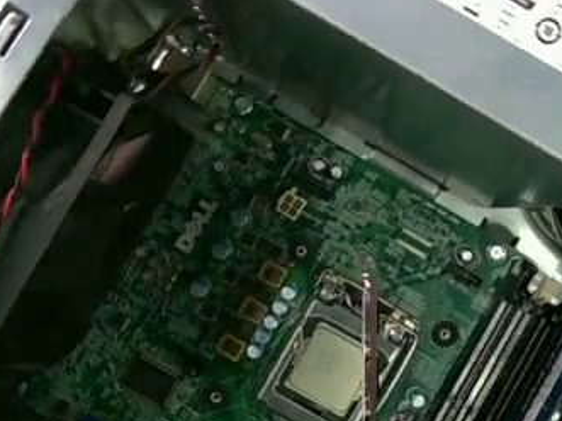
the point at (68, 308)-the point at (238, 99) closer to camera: point at (68, 308)
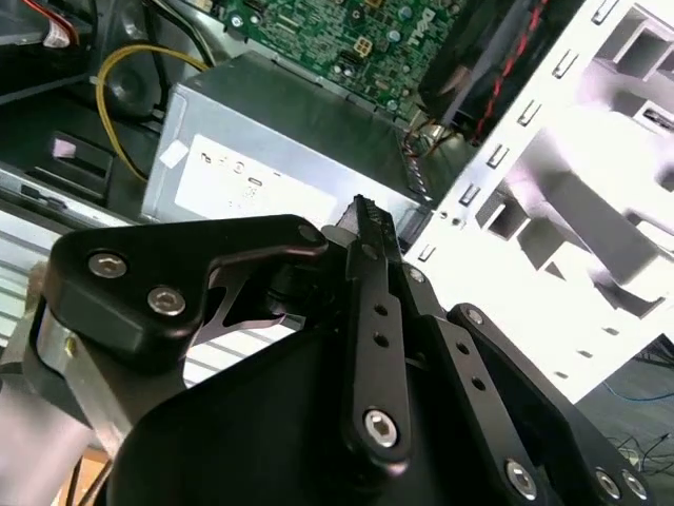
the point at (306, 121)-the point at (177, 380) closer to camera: point at (177, 380)
